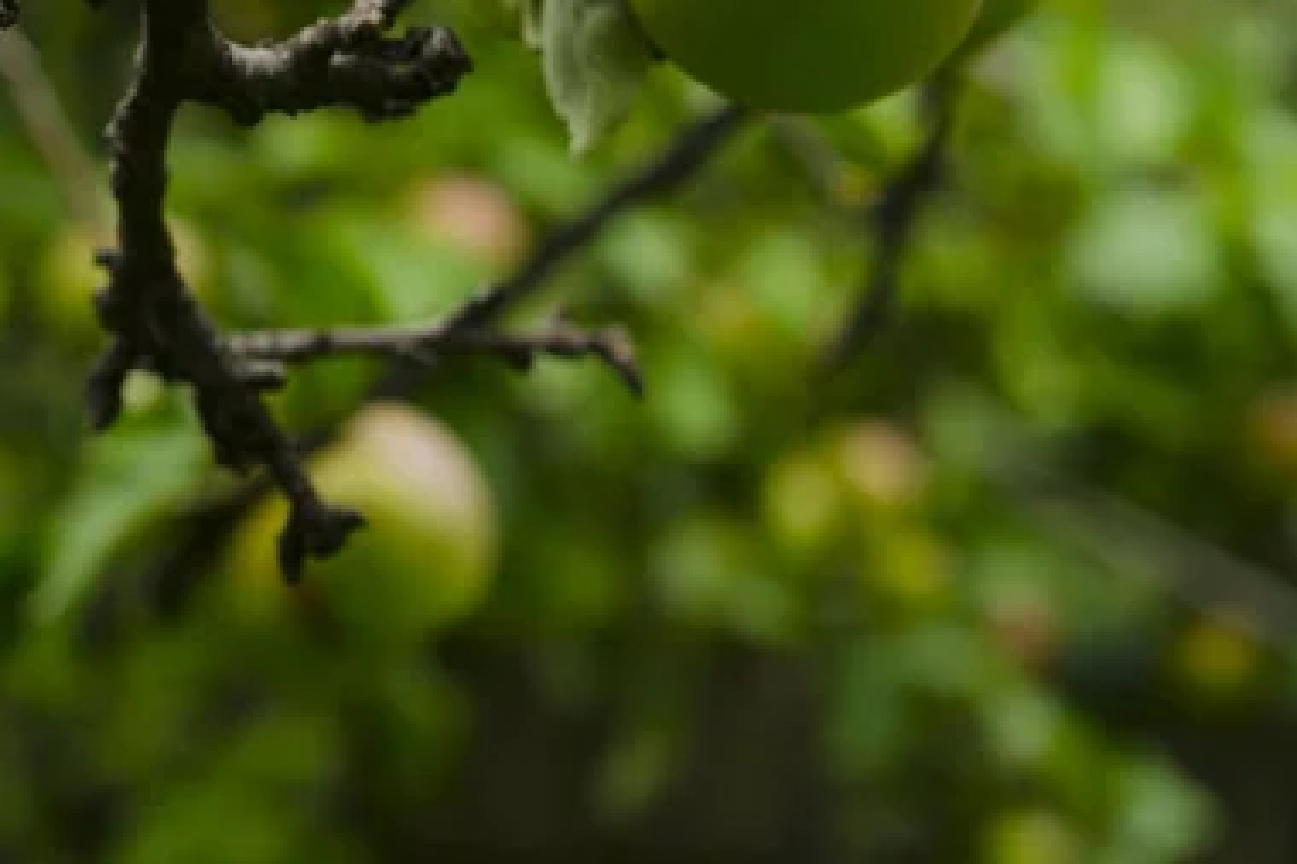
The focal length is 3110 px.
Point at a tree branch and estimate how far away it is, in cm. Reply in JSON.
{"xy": [445, 346], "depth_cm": 52.3}
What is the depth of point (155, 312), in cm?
48.1
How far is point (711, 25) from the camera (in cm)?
45.8
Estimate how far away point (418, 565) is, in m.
0.762
